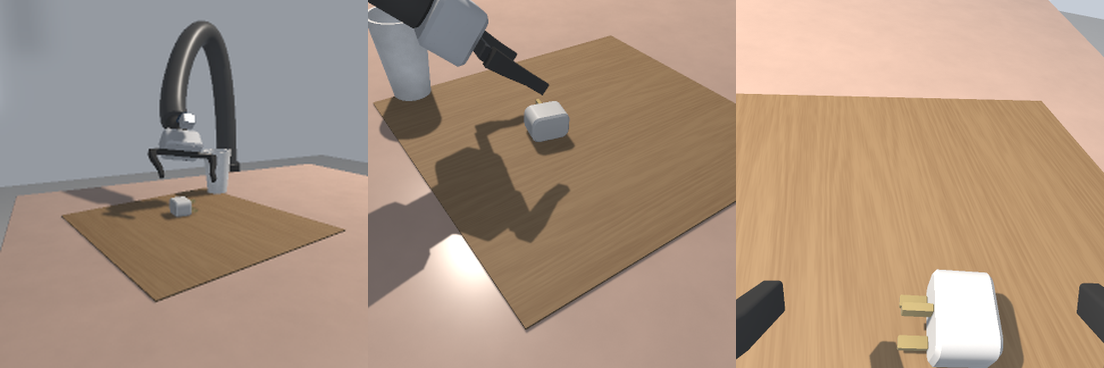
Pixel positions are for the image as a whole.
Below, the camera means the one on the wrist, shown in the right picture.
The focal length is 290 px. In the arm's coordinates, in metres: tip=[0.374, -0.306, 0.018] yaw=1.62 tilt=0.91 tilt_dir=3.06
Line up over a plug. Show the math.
Plug: at (956, 320)
Going straight down, the gripper lands at: (911, 346)
Gap right in the picture ≈ 0.018 m
Gap up in the picture ≈ 0.006 m
Picture right, in the arm's axes = (cos(yaw), sin(yaw)) = (cos(1.62), sin(1.62)) = (-0.049, 0.999)
Picture up, in the arm's axes = (-sin(yaw), cos(yaw)) = (-0.999, -0.049)
Move = gap right × picture right + gap up × picture up = 0.018 × (-0.049, 0.999) + 0.006 × (-0.999, -0.049) = (-0.007, 0.018) m
New position = tip + move = (0.374, -0.306) + (-0.007, 0.018) = (0.367, -0.288) m
Length of the move = √((-0.007)² + 0.018²) = 0.019 m
Already lined up (within 0.02 m)? 0.019 < 0.02, so yes
